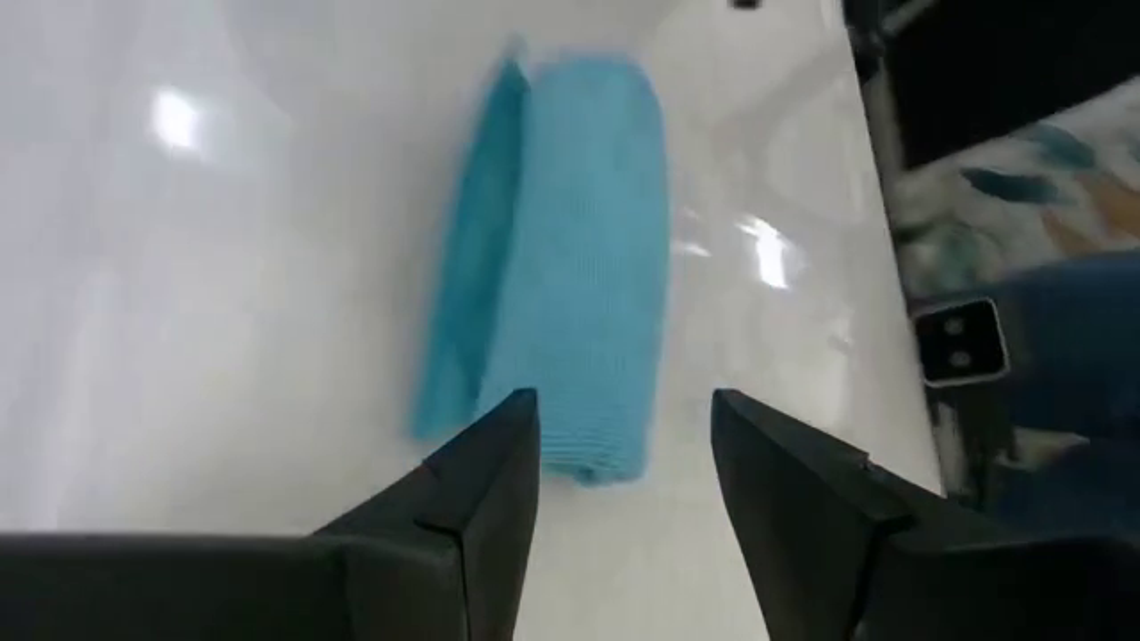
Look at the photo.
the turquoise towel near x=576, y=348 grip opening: 55 mm
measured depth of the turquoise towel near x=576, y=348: 171 mm
